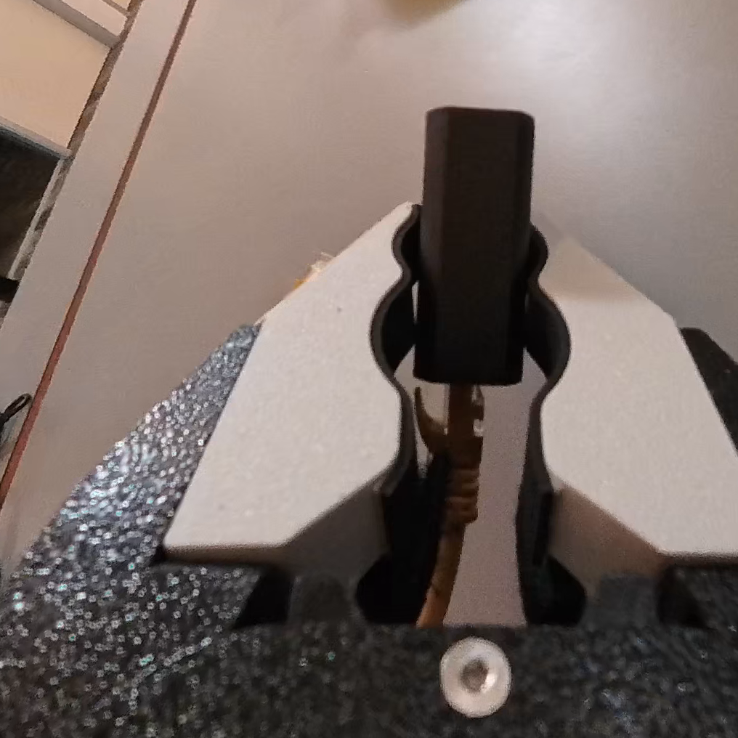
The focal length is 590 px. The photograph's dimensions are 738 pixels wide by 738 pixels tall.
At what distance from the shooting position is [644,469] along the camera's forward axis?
0.227ft

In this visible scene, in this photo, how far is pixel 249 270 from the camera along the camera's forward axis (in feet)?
0.992

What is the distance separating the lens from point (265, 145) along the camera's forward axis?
0.334m

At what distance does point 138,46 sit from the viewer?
619 millimetres

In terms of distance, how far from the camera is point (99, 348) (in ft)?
1.340

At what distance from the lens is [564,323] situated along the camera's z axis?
9.1 centimetres

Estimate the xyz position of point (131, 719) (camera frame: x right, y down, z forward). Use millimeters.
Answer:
(-18, 27, 56)

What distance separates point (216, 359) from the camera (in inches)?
3.67

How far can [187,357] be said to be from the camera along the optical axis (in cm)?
32.1

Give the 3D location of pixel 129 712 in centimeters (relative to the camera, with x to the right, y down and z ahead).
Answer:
(-1.8, 2.6, 5.7)

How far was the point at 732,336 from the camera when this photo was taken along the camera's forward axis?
12.6 centimetres

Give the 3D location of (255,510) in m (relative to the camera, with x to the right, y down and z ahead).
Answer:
(-0.012, 0.015, 0.073)
